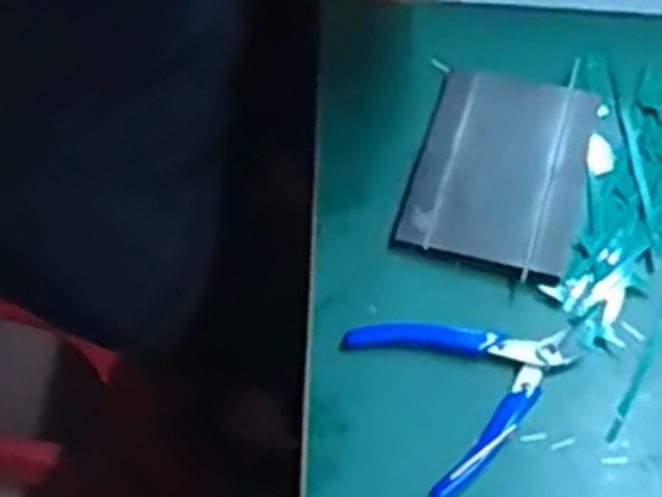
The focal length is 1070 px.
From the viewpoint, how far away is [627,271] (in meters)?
0.65

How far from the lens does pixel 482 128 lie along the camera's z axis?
702 mm

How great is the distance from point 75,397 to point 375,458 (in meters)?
0.65

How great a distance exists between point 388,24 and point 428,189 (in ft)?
0.45

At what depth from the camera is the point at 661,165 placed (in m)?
0.70

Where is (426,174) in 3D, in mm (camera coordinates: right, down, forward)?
(57, -46, 679)

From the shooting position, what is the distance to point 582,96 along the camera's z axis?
721mm

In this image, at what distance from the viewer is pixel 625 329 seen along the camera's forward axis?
0.63m

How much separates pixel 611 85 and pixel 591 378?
0.712 feet

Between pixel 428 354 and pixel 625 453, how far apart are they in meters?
0.12

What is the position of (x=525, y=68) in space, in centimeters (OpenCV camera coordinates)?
(12.6, -11.9, 73.3)

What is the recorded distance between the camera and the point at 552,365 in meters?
0.62

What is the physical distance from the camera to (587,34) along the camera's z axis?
2.475 ft

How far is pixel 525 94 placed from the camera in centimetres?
72.1

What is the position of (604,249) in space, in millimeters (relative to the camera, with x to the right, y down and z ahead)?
(160, 1, 660)

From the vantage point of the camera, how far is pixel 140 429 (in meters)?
1.14
